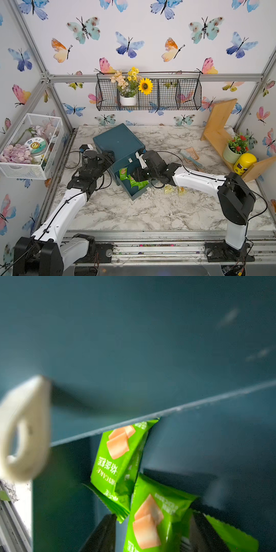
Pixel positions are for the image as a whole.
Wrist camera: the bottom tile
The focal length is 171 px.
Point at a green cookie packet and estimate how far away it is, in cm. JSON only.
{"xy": [148, 530], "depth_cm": 9.8}
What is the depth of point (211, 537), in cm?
7.5
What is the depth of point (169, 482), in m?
0.124
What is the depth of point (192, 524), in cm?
8.7
